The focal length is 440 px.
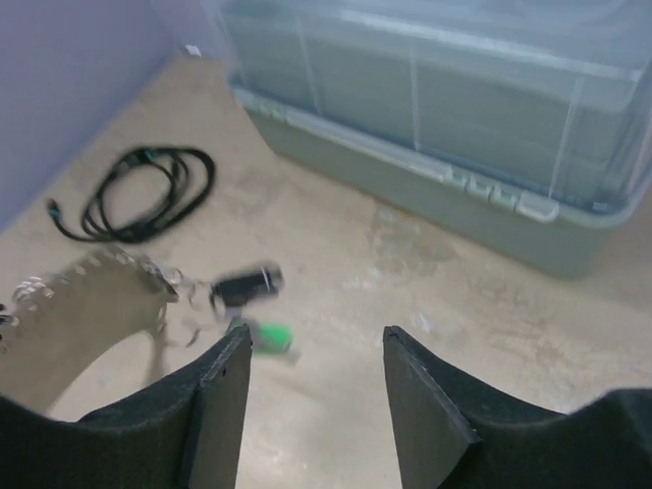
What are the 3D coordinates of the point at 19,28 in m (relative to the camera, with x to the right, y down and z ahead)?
(-0.441, -0.312, 0.631)

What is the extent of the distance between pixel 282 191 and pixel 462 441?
0.49 m

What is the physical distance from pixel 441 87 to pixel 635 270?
0.791 ft

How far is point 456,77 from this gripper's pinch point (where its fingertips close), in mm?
226

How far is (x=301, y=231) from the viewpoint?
500 mm

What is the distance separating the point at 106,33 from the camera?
2.426 ft

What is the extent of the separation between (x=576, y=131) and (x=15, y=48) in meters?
0.73

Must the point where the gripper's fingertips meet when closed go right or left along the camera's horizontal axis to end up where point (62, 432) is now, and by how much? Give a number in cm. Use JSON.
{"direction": "left", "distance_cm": 2.3}

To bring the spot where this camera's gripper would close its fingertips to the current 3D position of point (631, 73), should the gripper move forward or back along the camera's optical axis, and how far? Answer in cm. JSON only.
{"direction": "forward", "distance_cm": 8.3}

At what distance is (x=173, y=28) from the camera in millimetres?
815

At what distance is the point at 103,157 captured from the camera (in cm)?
68.8

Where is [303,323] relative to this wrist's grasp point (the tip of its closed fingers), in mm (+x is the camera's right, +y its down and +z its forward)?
(-20, 49, 284)

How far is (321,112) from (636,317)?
325mm

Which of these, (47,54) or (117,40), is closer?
(47,54)

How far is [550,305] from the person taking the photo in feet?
1.25

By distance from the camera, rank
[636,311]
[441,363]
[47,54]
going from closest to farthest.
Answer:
[441,363], [636,311], [47,54]

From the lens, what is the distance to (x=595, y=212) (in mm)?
295

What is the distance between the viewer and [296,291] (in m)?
0.46

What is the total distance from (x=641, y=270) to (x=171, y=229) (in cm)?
50.1

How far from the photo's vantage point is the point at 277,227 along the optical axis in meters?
0.51

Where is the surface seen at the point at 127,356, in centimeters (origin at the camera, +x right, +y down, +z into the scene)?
(-20.8, 11.7, 45.9)

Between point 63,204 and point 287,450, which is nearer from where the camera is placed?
point 287,450

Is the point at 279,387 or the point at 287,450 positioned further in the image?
the point at 279,387

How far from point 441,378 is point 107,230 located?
567 mm

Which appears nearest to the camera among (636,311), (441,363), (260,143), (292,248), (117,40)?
(441,363)

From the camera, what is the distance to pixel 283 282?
1.525 ft

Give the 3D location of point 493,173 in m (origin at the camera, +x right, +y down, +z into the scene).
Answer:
(0.126, -0.053, 0.334)
